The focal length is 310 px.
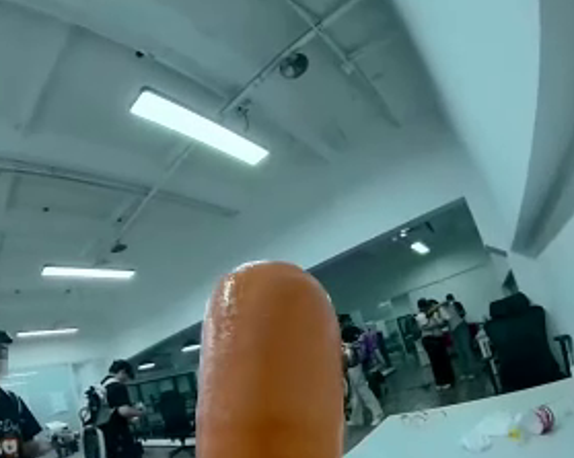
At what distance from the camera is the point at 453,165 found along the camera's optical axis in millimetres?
2859

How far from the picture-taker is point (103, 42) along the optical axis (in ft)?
6.133

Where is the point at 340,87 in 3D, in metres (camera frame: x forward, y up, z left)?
(2.751, 1.260, -0.467)

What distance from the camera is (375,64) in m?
2.431

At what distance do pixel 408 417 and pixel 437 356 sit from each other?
135.32 inches

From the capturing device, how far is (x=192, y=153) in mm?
3132

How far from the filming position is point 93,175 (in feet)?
9.379

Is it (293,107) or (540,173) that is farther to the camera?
(293,107)

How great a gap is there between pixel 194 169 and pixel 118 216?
1433 millimetres

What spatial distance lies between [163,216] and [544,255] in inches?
161.25

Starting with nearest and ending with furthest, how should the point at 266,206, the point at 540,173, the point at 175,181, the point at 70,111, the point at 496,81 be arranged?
the point at 496,81 → the point at 540,173 → the point at 70,111 → the point at 175,181 → the point at 266,206

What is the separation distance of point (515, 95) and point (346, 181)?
277.7 centimetres

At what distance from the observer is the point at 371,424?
3282 millimetres

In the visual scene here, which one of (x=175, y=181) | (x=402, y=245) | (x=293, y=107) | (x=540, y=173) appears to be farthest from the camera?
(x=402, y=245)

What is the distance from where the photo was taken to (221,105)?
2.703m

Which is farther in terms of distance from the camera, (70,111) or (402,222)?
(402,222)

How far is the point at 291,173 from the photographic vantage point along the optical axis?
12.943ft

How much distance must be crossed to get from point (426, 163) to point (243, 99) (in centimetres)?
184.1

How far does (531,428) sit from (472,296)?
5.168 m

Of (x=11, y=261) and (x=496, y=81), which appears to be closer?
(x=496, y=81)

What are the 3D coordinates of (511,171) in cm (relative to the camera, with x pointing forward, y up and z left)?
(124.6, 29.6, -97.2)

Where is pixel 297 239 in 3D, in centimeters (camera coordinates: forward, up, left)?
(374.8, -11.8, -12.4)

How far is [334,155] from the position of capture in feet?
11.825
